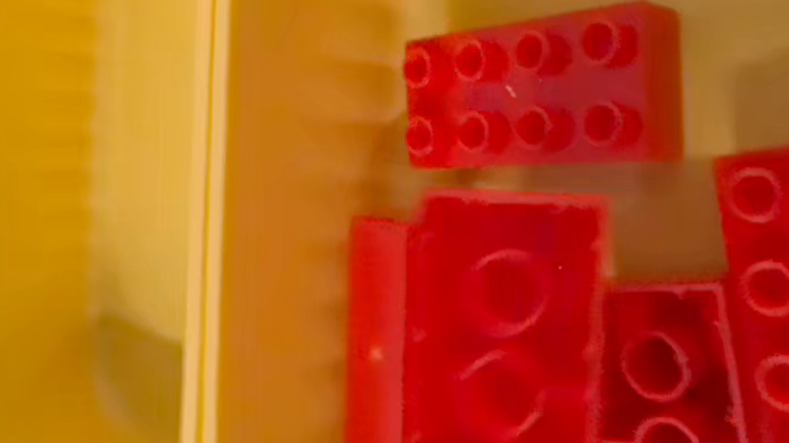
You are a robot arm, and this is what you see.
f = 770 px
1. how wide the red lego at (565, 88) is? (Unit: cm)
Roughly 3.1 centimetres
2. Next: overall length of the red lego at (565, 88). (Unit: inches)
Roughly 2.5 inches
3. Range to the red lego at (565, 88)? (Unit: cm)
Roughly 17.5 centimetres
